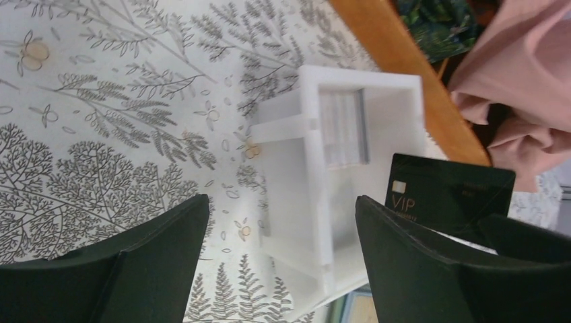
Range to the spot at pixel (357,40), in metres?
Maybe 0.304 m.
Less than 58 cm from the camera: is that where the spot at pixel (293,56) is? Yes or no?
yes
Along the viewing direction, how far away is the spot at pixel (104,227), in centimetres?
Somewhere near 17.9 cm.
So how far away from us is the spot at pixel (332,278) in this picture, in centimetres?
I'd estimate 17.9 cm.
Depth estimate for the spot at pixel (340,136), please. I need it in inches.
I'd say 7.8 in.
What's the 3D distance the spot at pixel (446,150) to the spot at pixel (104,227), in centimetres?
Around 40.0 cm.
